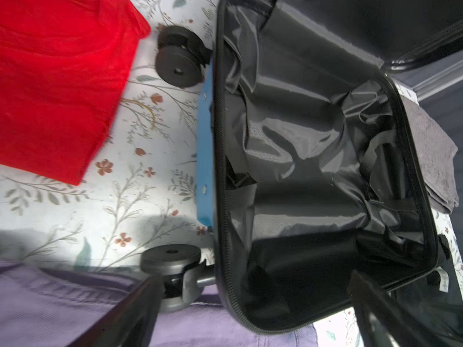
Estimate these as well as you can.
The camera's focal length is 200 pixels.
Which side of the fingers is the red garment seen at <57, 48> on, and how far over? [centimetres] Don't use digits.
left by twenty-one centimetres
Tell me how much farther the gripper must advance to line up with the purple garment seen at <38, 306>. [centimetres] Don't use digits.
four centimetres
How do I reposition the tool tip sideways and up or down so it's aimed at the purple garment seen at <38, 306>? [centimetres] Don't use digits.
left by seventeen centimetres; down by seven centimetres
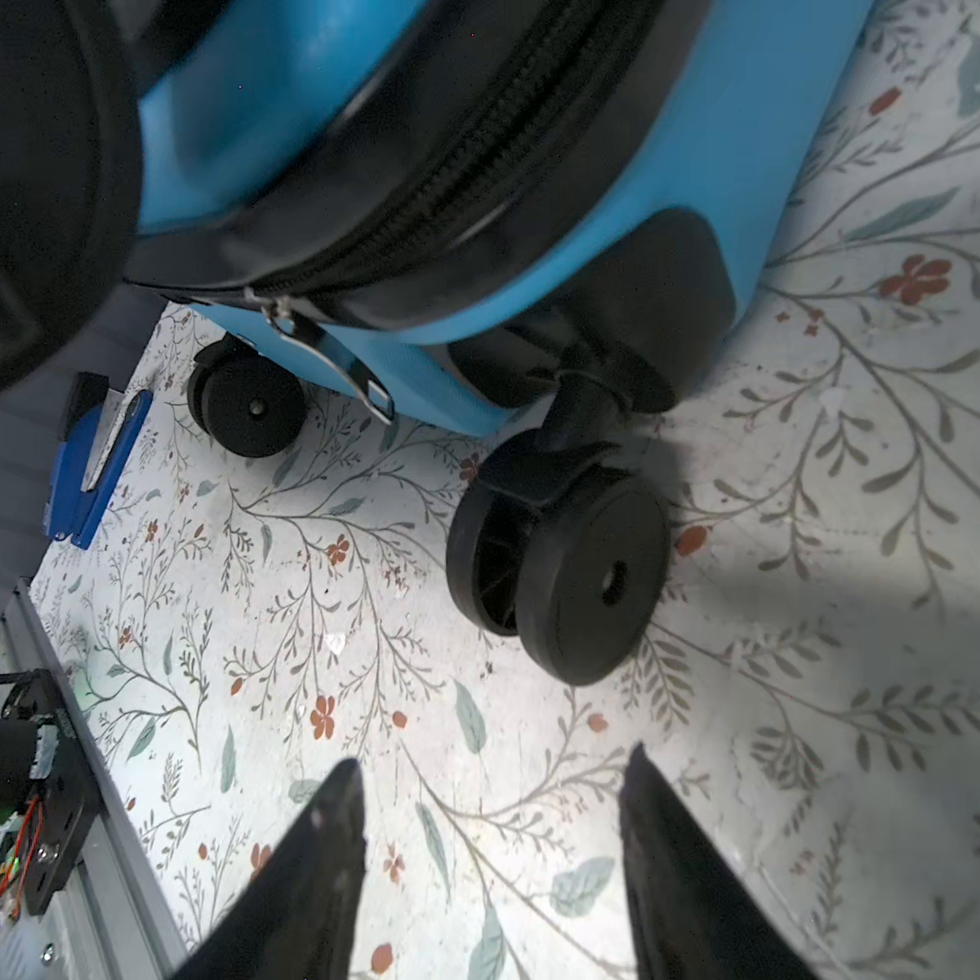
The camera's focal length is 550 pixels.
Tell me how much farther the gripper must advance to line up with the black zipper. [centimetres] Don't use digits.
four centimetres
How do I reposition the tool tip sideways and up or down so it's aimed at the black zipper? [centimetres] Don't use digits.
right by two centimetres; up by eleven centimetres
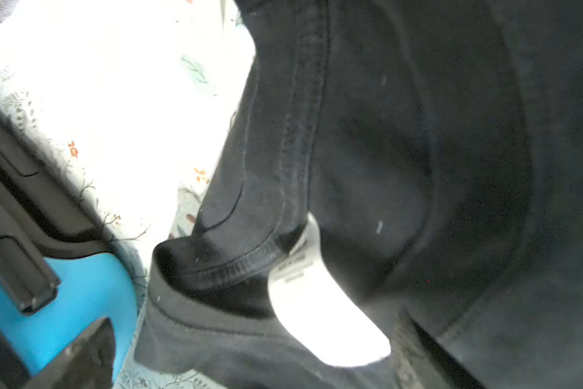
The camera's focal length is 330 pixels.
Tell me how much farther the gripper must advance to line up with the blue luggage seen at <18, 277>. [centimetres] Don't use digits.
eight centimetres
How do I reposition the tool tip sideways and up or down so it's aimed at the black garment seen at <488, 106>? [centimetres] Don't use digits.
right by five centimetres; up by six centimetres
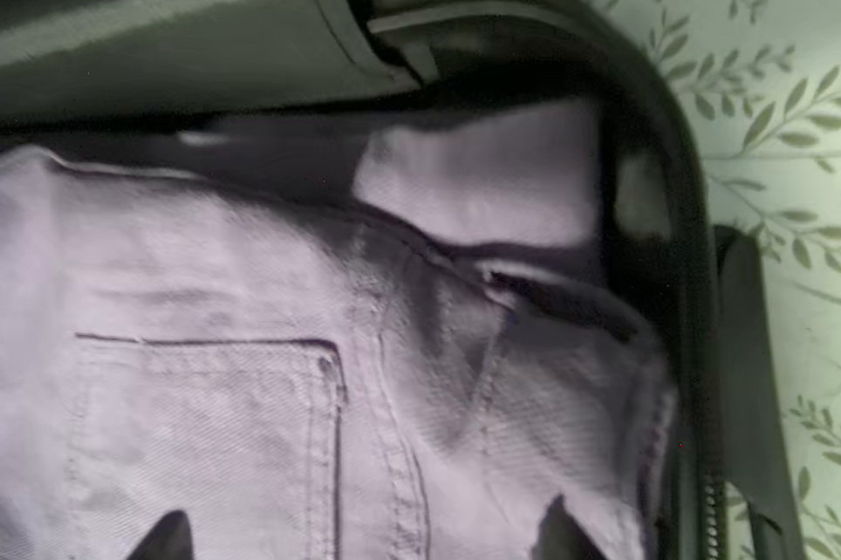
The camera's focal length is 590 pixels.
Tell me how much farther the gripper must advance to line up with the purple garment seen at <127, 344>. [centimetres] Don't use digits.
ten centimetres
